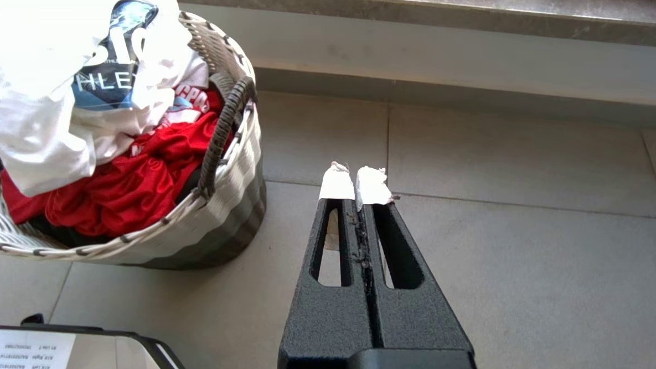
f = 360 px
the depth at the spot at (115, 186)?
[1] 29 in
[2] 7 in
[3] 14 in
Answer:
3
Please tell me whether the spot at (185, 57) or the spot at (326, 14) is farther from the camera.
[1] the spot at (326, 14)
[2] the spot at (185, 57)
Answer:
1
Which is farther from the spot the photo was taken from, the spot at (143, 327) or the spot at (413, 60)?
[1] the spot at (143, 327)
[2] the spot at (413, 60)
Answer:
2
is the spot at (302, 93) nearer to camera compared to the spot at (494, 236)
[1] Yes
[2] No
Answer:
2
